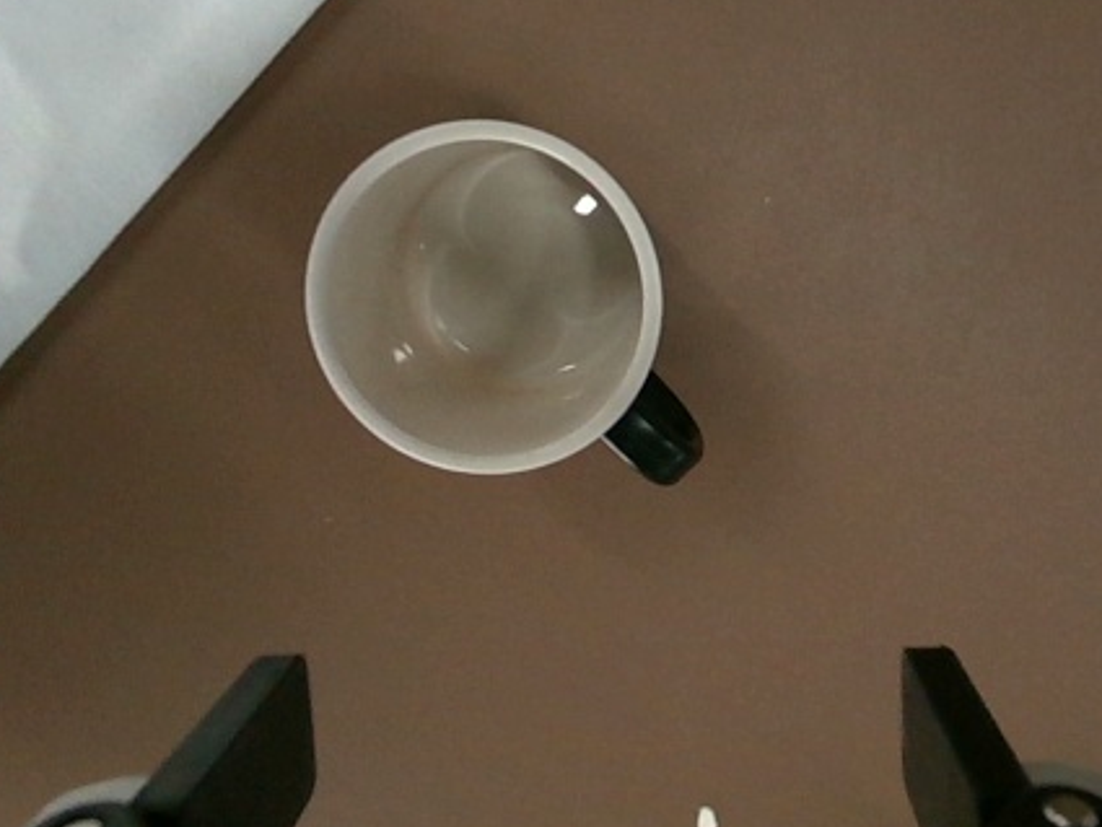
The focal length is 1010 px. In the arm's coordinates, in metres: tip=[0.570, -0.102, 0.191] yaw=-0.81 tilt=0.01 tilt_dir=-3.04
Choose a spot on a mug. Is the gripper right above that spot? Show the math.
Mug: at (483, 299)
Where the gripper would land: (635, 452)
Offset right in the picture ~ -0.055 m
Offset up in the picture ~ 0.038 m
Picture right, in the arm's axes = (cos(yaw), sin(yaw)) = (cos(-0.81), sin(-0.81)) = (0.689, -0.724)
Picture up, in the arm's axes = (-sin(yaw), cos(yaw)) = (0.724, 0.689)
Move = offset right * picture right + offset up * picture up = -0.055 * (0.689, -0.724) + 0.038 * (0.724, 0.689) = (-0.010, 0.066) m
Target = tip + move = (0.570, -0.102) + (-0.010, 0.066) = (0.560, -0.036) m
Distance to move = sqrt((-0.010)**2 + 0.066**2) = 0.067 m
Lined up (within 0.02 m)? 0.067 >= 0.02, so no
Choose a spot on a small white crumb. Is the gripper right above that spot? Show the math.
Small white crumb: at (709, 815)
Where the gripper would land: (635, 452)
Offset right in the picture ~ 0.022 m
Offset up in the picture ~ -0.159 m
Picture right, in the arm's axes = (cos(yaw), sin(yaw)) = (cos(-0.81), sin(-0.81)) = (0.689, -0.724)
Picture up, in the arm's axes = (-sin(yaw), cos(yaw)) = (0.724, 0.689)
Move = offset right * picture right + offset up * picture up = 0.022 * (0.689, -0.724) + (-0.159) * (0.724, 0.689) = (-0.100, -0.125) m
Target = tip + move = (0.570, -0.102) + (-0.100, -0.125) = (0.470, -0.227) m
Distance to move = sqrt((-0.100)**2 + (-0.125)**2) = 0.160 m
Lined up (within 0.02 m)? 0.160 >= 0.02, so no
